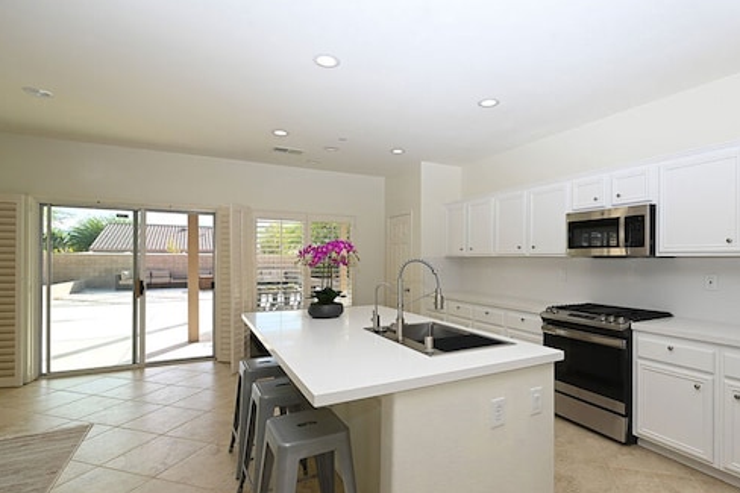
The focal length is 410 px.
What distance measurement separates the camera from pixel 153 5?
219 centimetres

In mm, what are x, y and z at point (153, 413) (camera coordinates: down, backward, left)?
(1443, -3726, 1832)

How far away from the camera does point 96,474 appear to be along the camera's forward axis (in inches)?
107

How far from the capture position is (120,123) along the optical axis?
164 inches

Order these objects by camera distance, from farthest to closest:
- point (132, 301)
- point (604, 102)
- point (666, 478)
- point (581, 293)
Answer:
point (132, 301), point (581, 293), point (604, 102), point (666, 478)

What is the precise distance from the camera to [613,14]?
2.03 metres

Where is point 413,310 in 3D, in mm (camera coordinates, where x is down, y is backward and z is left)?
(853, -5446, -601)

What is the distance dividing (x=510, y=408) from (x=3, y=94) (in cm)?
432

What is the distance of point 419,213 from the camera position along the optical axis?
5.38 meters

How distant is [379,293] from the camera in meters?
6.24

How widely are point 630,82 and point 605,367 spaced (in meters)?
2.04

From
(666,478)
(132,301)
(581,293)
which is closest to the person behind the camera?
(666,478)

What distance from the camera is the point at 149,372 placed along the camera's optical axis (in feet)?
16.6

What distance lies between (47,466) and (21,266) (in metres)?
2.63

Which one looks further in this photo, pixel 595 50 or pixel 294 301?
pixel 294 301

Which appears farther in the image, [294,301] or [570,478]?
[294,301]

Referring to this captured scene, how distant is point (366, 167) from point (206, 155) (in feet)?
6.52

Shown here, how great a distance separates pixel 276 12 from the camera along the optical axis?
7.26 ft

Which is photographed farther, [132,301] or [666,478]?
[132,301]

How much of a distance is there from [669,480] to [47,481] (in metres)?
3.77

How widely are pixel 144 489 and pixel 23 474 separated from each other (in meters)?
0.88

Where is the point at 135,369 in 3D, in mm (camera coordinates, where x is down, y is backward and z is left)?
(1477, -5202, 2754)

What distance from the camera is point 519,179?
14.9 feet
